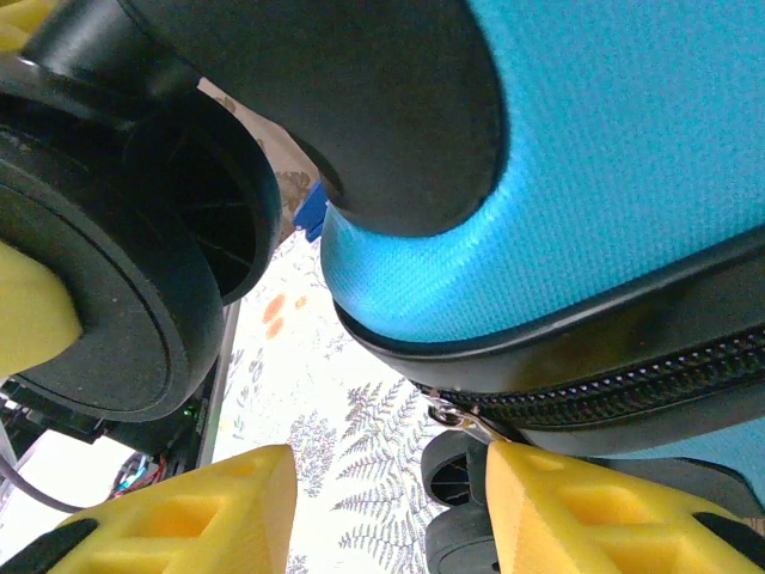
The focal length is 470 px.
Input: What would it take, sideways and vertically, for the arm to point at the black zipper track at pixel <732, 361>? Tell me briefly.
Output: 4.6 centimeters to the right and 3.5 centimeters up, then it's aligned.
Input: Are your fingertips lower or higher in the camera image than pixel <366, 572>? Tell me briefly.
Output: In the camera image, the fingertips appear higher than pixel <366, 572>.
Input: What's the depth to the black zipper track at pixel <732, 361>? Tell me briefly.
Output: Its depth is about 6.4 centimeters.
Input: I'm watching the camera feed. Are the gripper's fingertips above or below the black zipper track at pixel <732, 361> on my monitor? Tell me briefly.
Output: The gripper's fingertips appear below the black zipper track at pixel <732, 361> in the photo.
